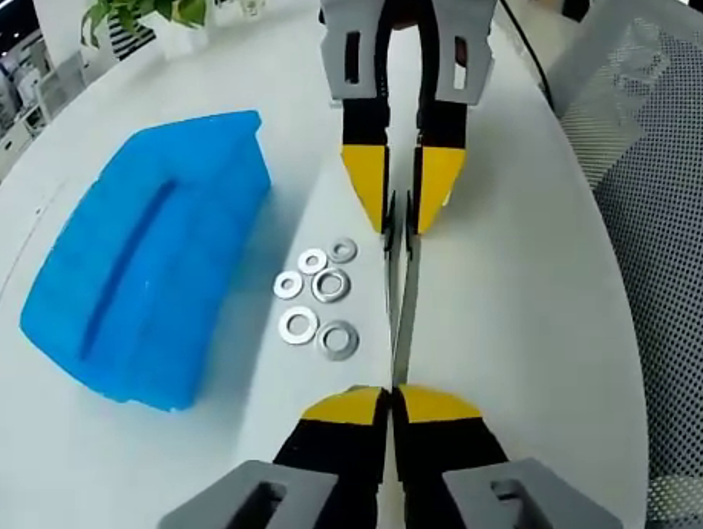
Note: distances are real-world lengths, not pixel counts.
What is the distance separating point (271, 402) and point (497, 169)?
190mm

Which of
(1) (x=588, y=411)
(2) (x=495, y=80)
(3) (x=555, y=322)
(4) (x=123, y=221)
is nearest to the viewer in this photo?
(1) (x=588, y=411)

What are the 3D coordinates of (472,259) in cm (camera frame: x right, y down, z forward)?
(6.2, -0.2, 15.7)

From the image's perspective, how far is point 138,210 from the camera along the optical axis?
0.21m

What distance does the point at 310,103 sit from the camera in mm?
271

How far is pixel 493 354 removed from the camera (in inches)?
5.07

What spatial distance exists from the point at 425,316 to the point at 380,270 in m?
0.03

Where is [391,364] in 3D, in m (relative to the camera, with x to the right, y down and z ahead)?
(0.016, 0.043, 0.135)

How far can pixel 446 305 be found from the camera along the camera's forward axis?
14.6 cm

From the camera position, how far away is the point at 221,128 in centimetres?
18.0

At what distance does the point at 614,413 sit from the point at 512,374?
58 mm

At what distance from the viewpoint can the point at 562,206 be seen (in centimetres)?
16.7

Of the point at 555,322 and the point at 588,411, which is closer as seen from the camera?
the point at 588,411

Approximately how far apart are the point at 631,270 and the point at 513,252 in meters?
0.11

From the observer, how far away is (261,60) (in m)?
0.38

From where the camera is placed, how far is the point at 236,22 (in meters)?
0.62

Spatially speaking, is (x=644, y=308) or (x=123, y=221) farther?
(x=123, y=221)

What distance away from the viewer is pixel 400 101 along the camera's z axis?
0.25 meters

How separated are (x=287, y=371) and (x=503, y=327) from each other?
10.0 centimetres

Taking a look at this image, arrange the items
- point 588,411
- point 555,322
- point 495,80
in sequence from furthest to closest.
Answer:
point 495,80
point 555,322
point 588,411

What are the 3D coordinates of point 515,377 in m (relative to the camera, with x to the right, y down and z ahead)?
(0.069, 0.051, 0.121)

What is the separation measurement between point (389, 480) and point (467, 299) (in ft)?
0.29

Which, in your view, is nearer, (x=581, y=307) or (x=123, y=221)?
(x=581, y=307)
